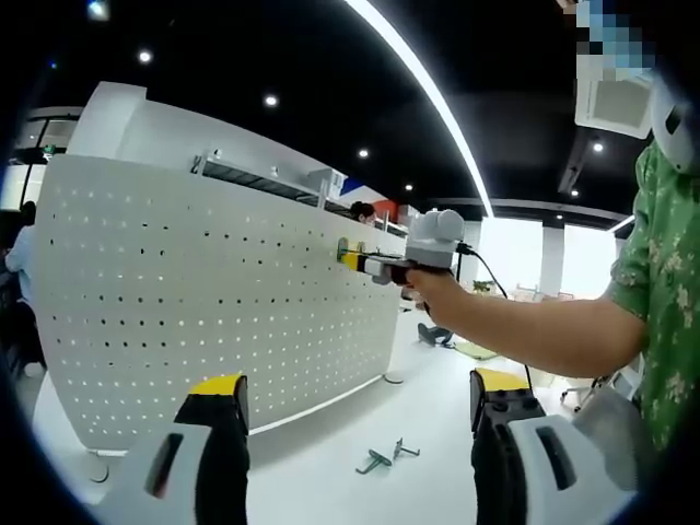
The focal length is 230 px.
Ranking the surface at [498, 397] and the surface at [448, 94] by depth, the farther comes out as the surface at [448, 94].
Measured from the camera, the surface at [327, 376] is 0.41 m away.
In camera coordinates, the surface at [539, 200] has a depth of 3.65 m.
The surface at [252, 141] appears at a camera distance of 2.46 m.
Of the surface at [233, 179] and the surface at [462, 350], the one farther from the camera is the surface at [233, 179].
